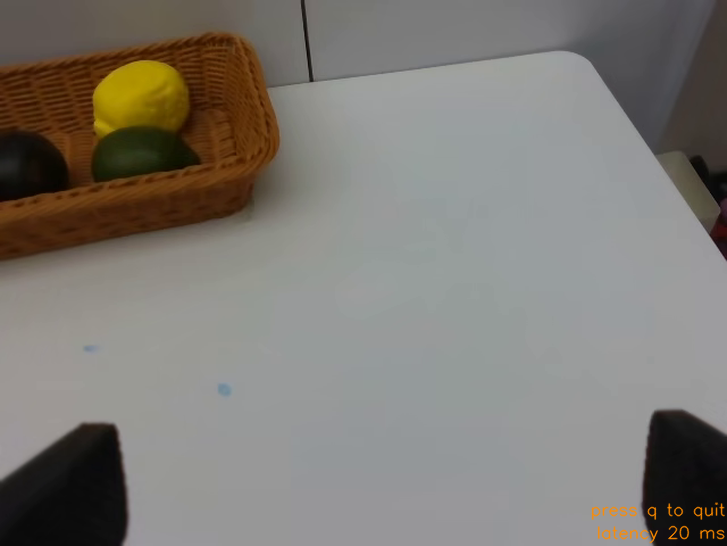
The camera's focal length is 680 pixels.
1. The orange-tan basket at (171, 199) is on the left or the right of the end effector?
left
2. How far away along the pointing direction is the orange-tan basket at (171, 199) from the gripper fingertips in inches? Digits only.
14.7
